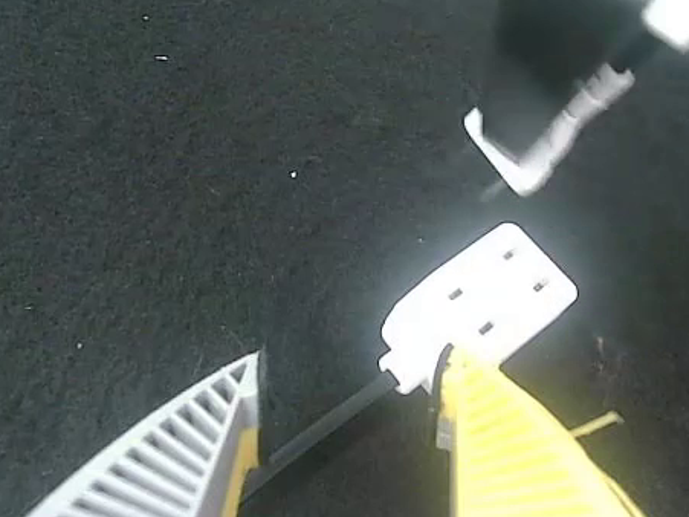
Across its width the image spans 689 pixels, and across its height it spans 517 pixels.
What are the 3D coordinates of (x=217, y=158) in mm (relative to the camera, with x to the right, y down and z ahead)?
(-41, -32, 222)

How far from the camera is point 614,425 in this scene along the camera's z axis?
0.651ft

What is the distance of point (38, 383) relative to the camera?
0.583 ft

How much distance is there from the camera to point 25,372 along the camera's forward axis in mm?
178

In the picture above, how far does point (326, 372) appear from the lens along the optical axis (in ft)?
0.631

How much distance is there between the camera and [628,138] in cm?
25.7

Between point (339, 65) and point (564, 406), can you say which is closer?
point (564, 406)

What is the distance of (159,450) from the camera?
0.095m

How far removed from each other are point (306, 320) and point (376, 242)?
0.116 feet

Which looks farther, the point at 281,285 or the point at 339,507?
the point at 281,285

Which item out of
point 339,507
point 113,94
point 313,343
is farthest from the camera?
point 113,94

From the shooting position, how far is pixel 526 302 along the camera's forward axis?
0.189 metres

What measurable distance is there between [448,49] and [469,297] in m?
0.119

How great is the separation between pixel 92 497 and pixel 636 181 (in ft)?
0.713

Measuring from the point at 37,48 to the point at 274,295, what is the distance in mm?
121

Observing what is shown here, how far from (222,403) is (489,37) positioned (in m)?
0.211

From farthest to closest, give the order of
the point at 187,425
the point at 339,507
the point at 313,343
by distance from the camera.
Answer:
the point at 313,343
the point at 339,507
the point at 187,425

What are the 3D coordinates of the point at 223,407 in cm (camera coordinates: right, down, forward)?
(-1.9, 2.3, 10.8)

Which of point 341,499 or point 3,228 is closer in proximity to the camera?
point 341,499

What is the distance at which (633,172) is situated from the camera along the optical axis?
0.817 ft

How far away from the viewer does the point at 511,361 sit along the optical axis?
0.667ft

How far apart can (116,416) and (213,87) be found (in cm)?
11.6

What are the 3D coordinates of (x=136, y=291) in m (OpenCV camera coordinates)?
(-0.058, 0.009, 0.195)
